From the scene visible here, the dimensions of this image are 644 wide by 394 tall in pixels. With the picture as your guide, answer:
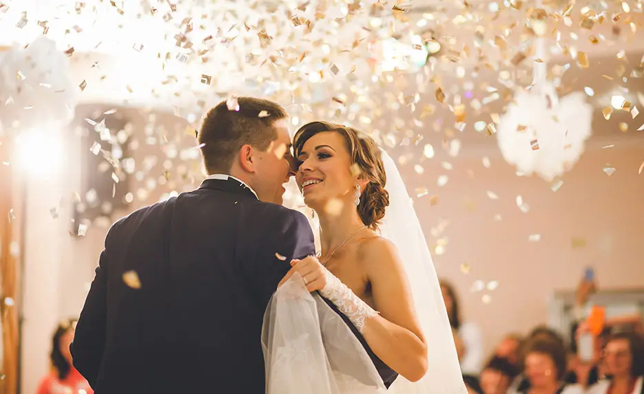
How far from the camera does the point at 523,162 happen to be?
4.47 metres

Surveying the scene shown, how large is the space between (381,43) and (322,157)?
2817 millimetres

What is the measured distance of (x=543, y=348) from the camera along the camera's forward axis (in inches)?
187

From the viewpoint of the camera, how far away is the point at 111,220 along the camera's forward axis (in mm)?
7461

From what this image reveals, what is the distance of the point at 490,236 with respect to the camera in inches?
322

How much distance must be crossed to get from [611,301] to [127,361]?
22.1 ft

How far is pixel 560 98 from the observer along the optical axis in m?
5.63

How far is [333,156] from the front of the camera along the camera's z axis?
265 centimetres

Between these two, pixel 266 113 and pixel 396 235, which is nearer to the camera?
pixel 266 113

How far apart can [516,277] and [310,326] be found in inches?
249

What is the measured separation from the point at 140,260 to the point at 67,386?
3657 mm

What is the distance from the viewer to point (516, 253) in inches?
318

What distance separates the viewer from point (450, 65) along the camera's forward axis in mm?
5801

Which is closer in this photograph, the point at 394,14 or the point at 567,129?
the point at 394,14

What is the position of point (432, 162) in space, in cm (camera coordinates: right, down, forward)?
(122, -38, 836)

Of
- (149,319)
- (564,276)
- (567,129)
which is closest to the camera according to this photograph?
(149,319)

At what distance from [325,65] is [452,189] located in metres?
3.19

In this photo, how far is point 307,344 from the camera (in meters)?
2.12

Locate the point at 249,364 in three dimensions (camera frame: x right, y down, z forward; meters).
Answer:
(-0.19, 0.45, 2.03)

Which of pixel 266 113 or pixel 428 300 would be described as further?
pixel 428 300

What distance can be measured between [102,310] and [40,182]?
5117 millimetres

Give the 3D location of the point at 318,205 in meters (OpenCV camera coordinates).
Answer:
(-0.01, 0.03, 2.64)

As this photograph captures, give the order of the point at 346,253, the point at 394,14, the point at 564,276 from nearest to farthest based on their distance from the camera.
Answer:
the point at 346,253 → the point at 394,14 → the point at 564,276
